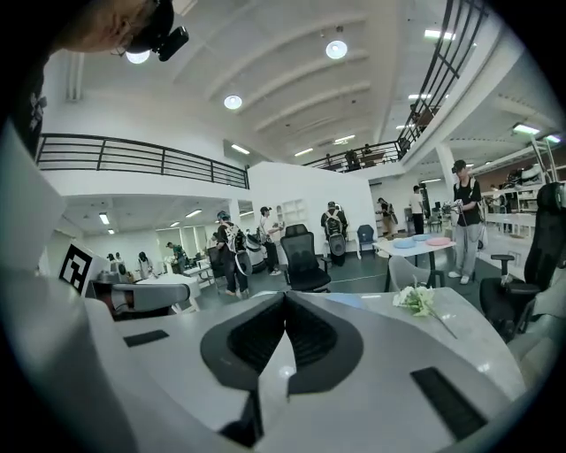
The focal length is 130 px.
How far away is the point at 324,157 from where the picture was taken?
5.454 m

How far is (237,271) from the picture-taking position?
2.358 meters

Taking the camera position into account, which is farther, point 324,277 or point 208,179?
point 208,179

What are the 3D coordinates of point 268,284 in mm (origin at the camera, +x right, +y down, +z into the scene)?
(-354, 1211, 2676)

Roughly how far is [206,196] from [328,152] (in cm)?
526.4

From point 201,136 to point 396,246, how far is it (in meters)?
5.256

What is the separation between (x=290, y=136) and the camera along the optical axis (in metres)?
5.738

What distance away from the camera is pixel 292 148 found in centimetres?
593.0

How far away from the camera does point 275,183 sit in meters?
4.161

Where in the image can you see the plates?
[342, 301]

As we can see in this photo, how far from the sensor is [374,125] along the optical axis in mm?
4213

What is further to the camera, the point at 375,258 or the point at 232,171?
the point at 232,171

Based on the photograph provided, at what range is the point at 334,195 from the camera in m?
3.561

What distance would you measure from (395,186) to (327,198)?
325.0 centimetres

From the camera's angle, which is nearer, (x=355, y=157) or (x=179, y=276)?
(x=179, y=276)

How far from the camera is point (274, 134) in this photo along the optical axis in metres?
5.495

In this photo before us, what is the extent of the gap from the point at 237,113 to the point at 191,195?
3.892 metres

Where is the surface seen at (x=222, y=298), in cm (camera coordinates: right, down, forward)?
(-120.5, 137.3, 224.4)
